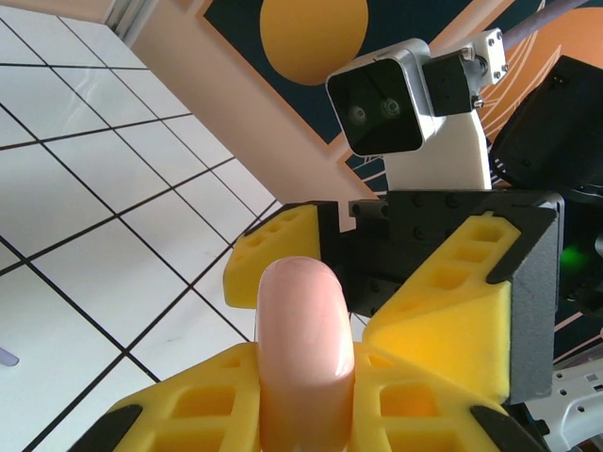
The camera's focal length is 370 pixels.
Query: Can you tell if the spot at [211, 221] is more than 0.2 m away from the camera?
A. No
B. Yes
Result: B.
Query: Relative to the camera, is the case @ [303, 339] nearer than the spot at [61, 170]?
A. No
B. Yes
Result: B.
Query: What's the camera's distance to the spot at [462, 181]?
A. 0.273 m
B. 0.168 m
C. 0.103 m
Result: B.
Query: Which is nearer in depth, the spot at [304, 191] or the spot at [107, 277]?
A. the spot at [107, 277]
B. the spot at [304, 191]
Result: A.
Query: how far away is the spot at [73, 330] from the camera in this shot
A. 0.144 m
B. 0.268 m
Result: B.
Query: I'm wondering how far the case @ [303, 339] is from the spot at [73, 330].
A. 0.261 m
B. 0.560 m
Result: A.
